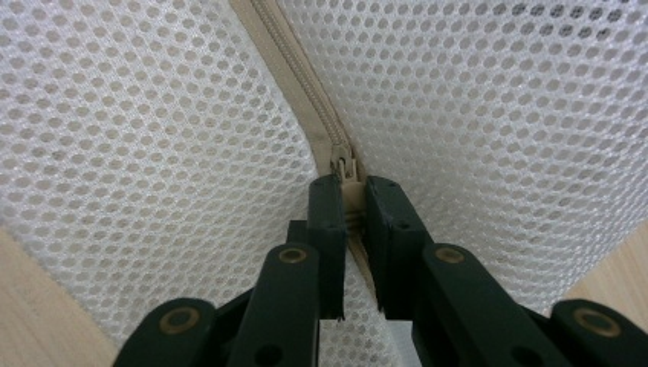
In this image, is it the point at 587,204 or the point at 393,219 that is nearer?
the point at 393,219

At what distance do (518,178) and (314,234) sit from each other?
75mm

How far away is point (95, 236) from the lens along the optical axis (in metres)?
0.089

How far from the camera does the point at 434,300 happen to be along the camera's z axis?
0.060m

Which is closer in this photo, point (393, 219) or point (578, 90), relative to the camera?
point (393, 219)

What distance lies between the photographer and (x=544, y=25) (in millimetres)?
97

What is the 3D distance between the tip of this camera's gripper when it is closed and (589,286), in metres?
0.114

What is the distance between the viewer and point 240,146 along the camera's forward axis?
93 millimetres

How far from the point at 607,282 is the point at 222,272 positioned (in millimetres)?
158

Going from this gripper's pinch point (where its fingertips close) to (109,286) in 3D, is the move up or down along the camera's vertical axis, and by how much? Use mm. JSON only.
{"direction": "down", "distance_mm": 22}

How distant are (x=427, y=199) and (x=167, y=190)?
0.075 meters

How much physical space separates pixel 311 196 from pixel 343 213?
11mm

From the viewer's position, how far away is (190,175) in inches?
3.56

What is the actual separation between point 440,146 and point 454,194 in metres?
0.016

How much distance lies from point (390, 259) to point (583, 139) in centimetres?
7.6

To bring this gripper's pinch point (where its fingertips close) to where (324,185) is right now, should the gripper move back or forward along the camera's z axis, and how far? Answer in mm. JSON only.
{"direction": "back", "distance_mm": 23}

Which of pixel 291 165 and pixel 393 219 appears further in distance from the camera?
pixel 291 165

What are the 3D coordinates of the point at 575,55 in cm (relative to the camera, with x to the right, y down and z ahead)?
(7.3, -3.7, 9.6)

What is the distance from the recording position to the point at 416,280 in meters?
0.070

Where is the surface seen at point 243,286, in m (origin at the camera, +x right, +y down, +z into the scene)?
(-0.024, 0.032, 0.102)

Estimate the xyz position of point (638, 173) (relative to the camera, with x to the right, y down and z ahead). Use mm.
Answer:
(87, -3, 92)

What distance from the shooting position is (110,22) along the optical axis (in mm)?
84

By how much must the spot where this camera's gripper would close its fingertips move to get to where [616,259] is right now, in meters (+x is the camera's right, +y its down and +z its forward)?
(0.117, 0.026, 0.029)

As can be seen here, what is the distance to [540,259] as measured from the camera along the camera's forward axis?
3.93 inches

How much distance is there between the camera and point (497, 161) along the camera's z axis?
9.9cm
